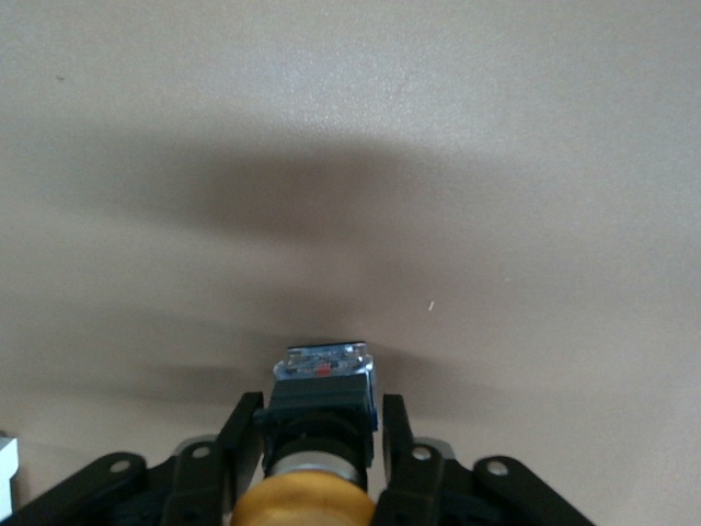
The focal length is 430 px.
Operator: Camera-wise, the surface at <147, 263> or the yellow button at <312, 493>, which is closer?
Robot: the yellow button at <312, 493>
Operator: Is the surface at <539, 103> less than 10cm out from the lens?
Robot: no
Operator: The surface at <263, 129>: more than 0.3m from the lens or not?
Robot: no
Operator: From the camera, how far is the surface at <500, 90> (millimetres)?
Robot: approximately 147mm
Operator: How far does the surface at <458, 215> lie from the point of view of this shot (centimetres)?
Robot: approximately 15.8cm
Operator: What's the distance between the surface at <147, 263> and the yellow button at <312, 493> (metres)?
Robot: approximately 0.107m
